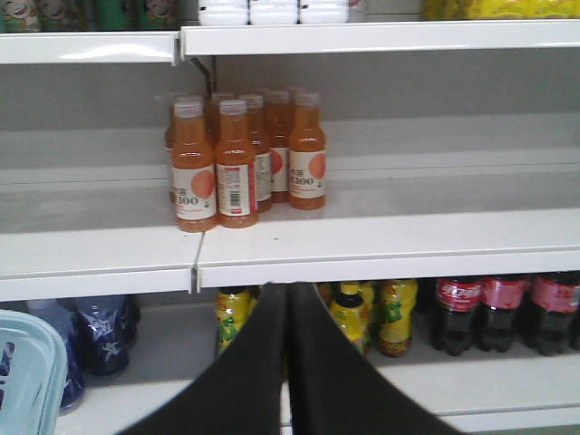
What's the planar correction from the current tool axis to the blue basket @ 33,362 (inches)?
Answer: left: 7.6 in, down: 6.6 in
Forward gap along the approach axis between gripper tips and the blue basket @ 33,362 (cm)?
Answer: around 18.0 cm
